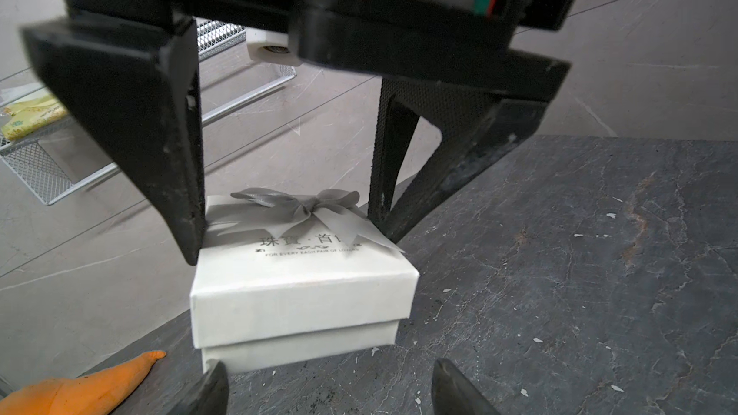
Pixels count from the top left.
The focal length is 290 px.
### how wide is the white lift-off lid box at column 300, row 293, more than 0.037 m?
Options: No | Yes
Yes

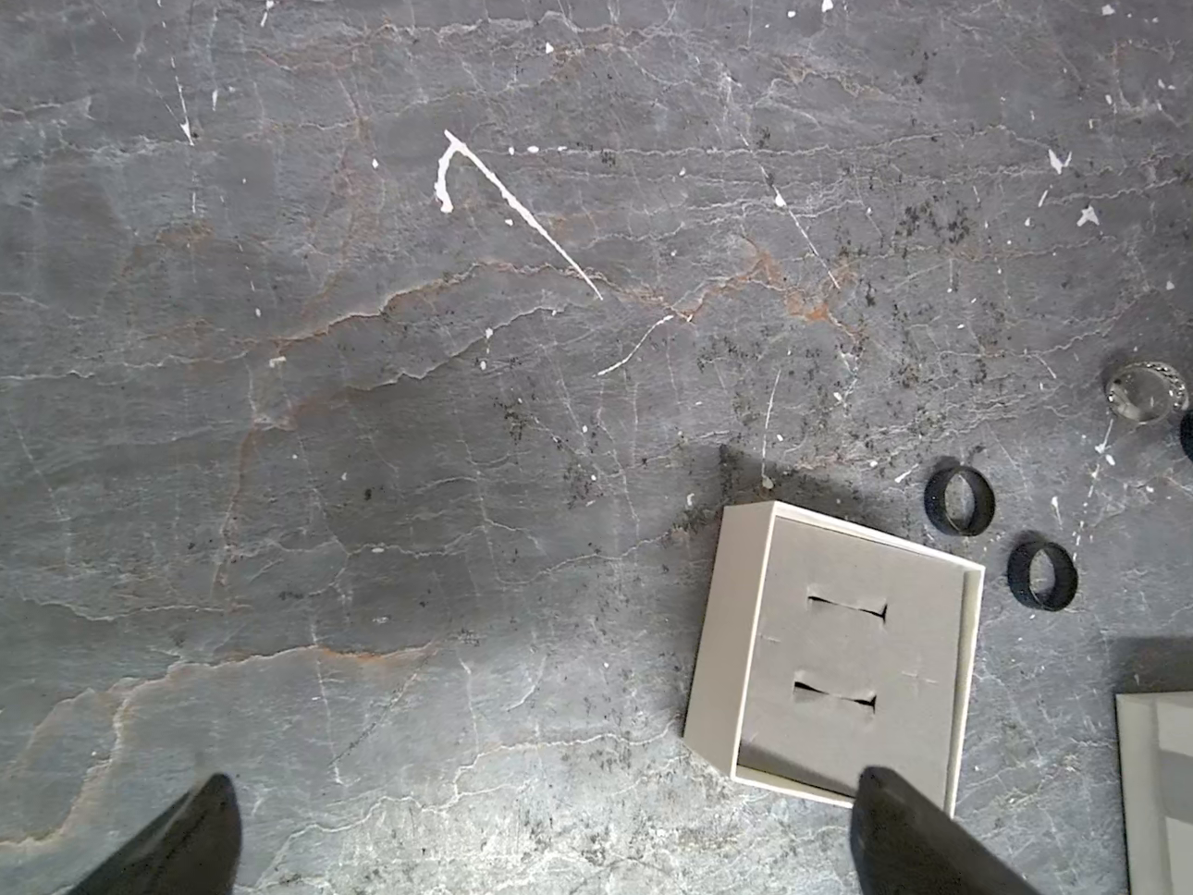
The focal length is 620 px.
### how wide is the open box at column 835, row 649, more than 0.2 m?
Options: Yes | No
No

